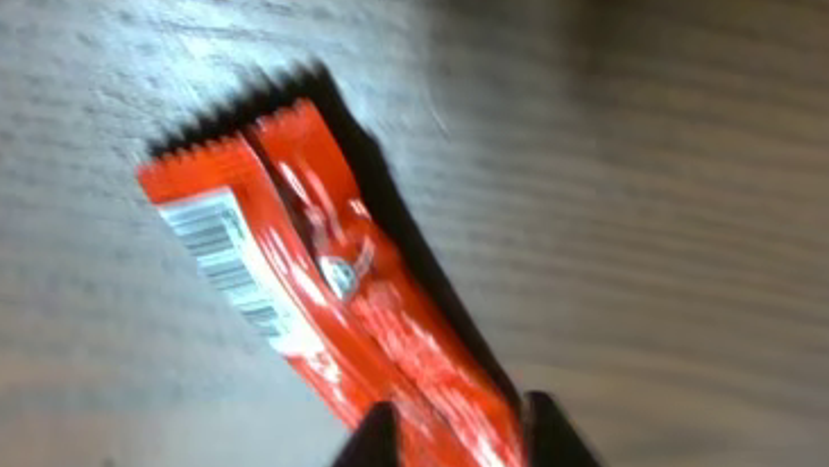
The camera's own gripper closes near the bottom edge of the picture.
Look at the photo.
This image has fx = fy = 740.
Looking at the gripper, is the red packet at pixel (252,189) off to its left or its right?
left
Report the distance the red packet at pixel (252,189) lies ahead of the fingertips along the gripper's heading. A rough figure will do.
3 cm
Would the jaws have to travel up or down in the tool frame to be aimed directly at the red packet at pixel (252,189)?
up
